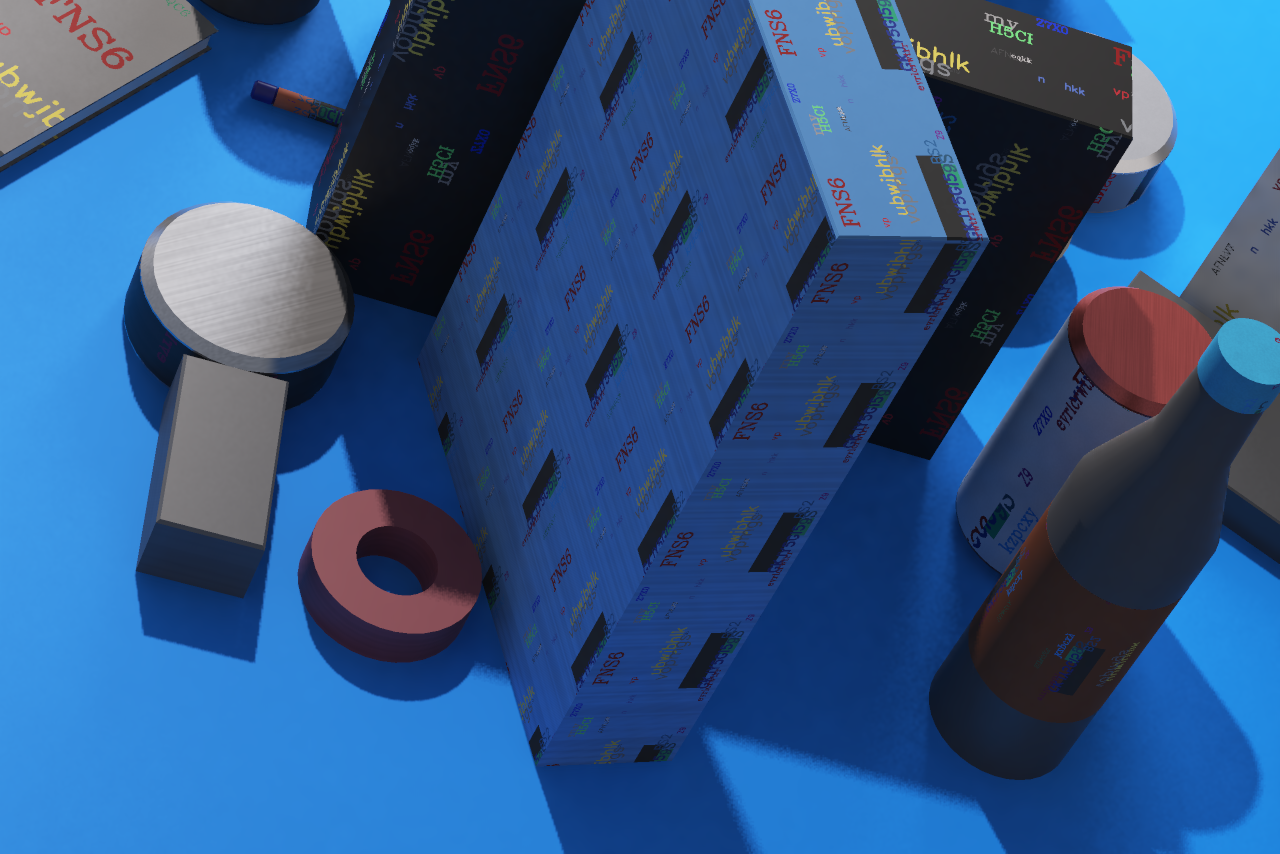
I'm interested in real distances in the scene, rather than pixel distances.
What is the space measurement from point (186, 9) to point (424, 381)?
196 mm

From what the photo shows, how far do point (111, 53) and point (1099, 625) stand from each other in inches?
18.29

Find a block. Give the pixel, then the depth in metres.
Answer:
(213, 477), 1.536 metres

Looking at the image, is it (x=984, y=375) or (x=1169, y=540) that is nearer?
(x=1169, y=540)

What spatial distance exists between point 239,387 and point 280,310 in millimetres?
43

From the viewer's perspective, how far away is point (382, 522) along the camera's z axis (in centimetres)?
156.8

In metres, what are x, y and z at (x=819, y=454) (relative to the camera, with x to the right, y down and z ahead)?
(0.061, 0.009, 1.423)

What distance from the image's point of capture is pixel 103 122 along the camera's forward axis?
167.3cm

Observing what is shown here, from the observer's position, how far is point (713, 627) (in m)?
1.497

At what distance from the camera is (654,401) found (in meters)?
1.448

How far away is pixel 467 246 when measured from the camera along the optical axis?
1.635 m

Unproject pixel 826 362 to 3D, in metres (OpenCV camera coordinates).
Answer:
(0.062, -0.021, 1.378)

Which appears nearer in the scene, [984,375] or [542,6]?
[542,6]

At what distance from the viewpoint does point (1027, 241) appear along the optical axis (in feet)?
5.283

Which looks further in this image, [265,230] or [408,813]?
[265,230]

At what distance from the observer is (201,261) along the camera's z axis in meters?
1.596

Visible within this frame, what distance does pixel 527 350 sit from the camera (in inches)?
60.99

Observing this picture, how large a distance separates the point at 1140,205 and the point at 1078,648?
0.353 metres
